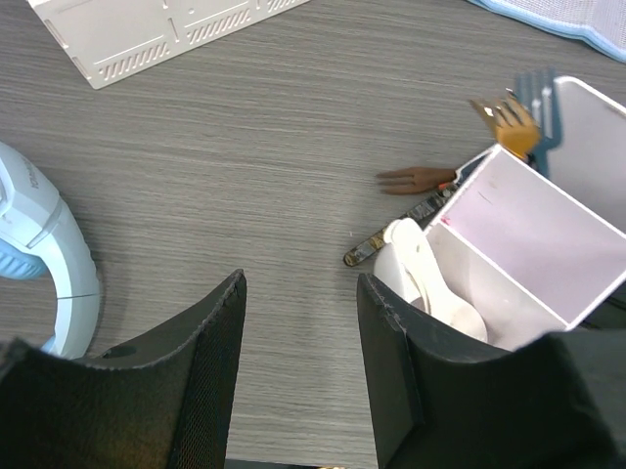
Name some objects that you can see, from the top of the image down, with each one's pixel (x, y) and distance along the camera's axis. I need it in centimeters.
1. white plastic box: [109, 42]; 29.6 cm
2. blue fork: [537, 91]; 21.9 cm
3. brown fork: [513, 126]; 21.6 cm
4. brown fork: [411, 180]; 33.0 cm
5. white and blue headphones: [39, 234]; 23.2 cm
6. white plastic box: [534, 255]; 24.0 cm
7. white plastic spoon: [417, 256]; 21.6 cm

